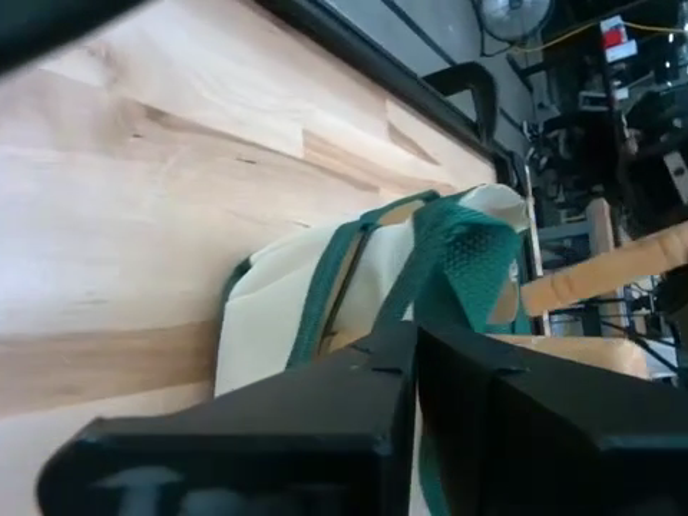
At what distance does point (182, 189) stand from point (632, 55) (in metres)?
4.442

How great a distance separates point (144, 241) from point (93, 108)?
61 mm

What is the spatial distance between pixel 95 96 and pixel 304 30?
17.5cm

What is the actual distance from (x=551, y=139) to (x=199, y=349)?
4.708 metres

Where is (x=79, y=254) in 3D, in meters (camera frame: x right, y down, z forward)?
(-0.107, -0.001, 0.194)

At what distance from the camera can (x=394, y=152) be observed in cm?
42.3

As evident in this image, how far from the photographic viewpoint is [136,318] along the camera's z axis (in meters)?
0.209

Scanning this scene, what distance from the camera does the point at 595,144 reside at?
4071 millimetres

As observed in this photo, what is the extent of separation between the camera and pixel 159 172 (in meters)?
0.229

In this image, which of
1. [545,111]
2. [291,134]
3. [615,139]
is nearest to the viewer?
[291,134]

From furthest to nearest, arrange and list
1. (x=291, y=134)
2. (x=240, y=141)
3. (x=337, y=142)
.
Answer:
(x=337, y=142), (x=291, y=134), (x=240, y=141)

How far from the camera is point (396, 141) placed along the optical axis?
0.429 m

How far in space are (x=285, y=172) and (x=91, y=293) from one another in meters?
0.143

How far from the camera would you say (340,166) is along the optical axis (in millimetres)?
350

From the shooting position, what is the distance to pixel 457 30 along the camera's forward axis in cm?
308.1

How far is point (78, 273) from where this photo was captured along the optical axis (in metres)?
0.193

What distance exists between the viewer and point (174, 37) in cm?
24.7

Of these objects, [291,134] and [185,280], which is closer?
[185,280]

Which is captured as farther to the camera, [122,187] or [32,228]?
[122,187]

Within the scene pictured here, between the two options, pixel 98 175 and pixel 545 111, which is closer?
pixel 98 175

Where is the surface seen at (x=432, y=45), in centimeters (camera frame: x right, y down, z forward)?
(51.9, -124.8, 269.6)

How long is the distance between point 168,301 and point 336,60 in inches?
9.46

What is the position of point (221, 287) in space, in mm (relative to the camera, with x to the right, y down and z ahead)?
(-64, 15, 248)
